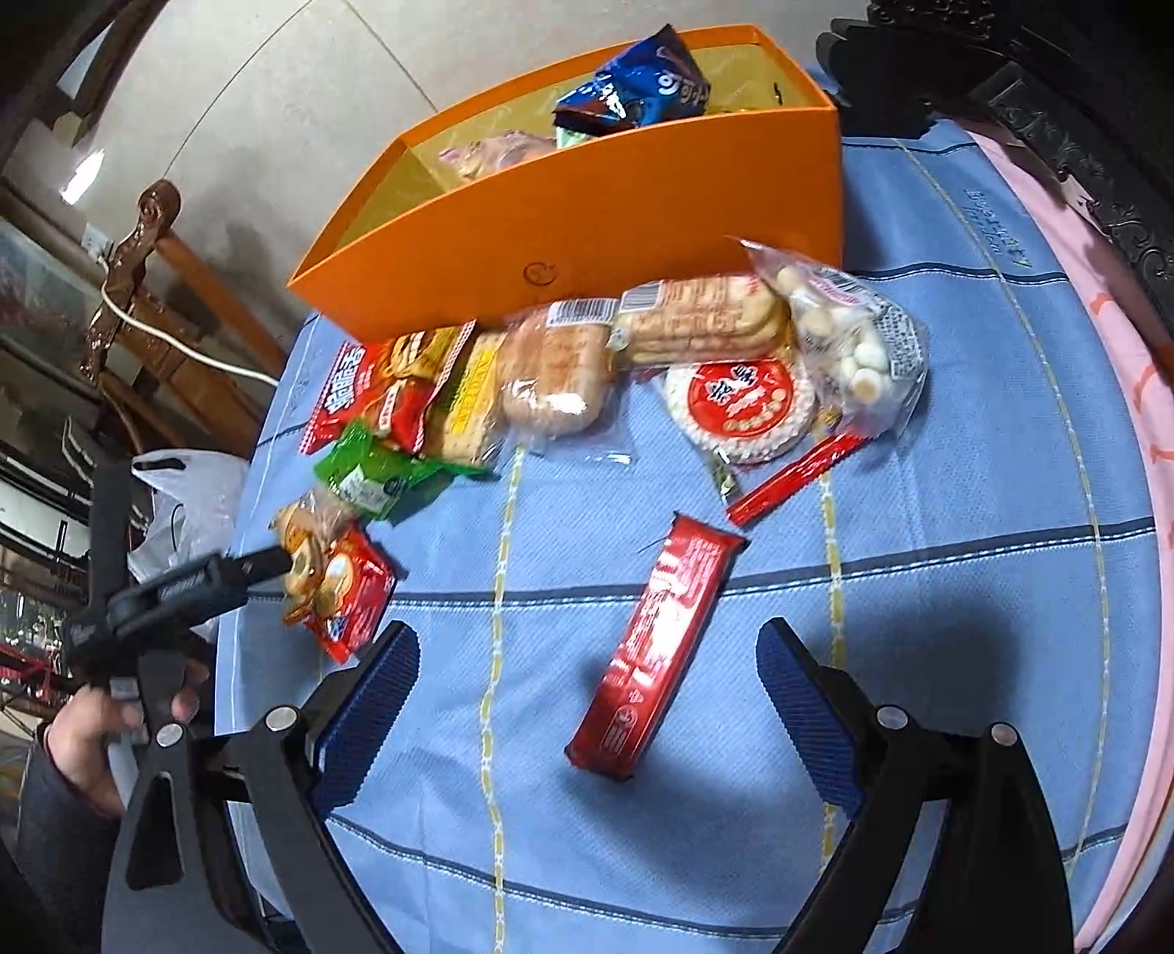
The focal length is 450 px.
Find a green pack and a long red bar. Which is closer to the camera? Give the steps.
Green pack: at (373, 478), depth ≈ 22.2 cm
Long red bar: at (654, 646), depth ≈ 17.3 cm
Compare the depths: 17.3 < 22.2
Closer: long red bar
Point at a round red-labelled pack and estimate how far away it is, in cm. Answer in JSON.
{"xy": [742, 402], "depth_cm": 18.5}
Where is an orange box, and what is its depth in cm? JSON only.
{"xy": [587, 211], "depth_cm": 17.4}
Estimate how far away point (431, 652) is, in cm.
22.2
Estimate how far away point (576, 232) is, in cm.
18.7
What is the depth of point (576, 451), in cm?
22.7
